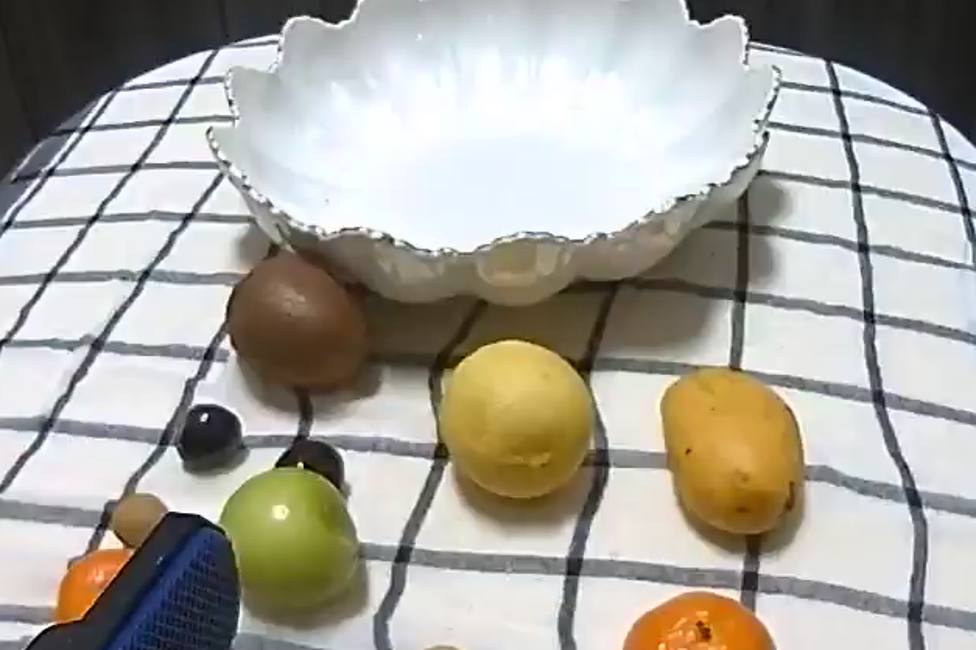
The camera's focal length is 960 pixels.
**If the green apple slid into the mango, which way would the mango get knocked from the camera's view, left or right? Answer in JSON.**
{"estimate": "right"}

**If you cropped rows off the bottom of the photo one at a time, which of the kiwi or the green apple would disappear first? Answer in JSON.**
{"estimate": "the green apple"}

**Suppose the frame gets spun around a half turn. Would the mango then be to the left or right of the lemon? Answer in JSON.**
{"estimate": "left"}

**Once the image is turned upside down by a half-turn rotation, is the lemon on the left or right of the green apple? Answer in JSON.**
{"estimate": "left"}

**With y pointing up, when moving the mouse from the lemon to the kiwi, is the vertical offset negative or positive? Answer in JSON.**
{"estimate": "positive"}

**Of the two sideways gaps around the kiwi, is the gap to the left border the larger one? Answer in JSON.**
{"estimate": "no"}

